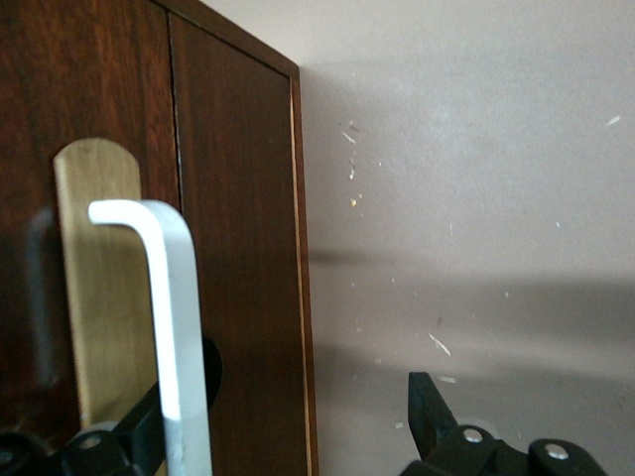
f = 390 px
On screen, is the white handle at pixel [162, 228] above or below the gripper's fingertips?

above

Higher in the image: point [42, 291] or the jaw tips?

point [42, 291]

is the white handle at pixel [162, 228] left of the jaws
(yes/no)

yes

